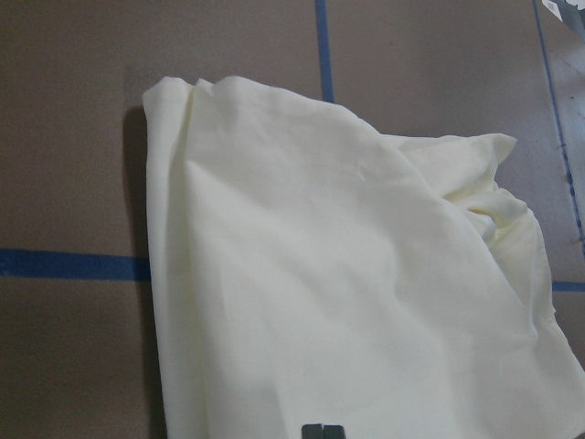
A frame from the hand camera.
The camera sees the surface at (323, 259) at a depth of 216 mm.
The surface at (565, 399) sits 308 mm from the camera.
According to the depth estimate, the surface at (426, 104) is 349 mm from the camera.
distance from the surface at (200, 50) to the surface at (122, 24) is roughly 39 mm
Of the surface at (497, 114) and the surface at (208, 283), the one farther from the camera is the surface at (497, 114).
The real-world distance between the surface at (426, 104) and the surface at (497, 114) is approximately 125 mm.
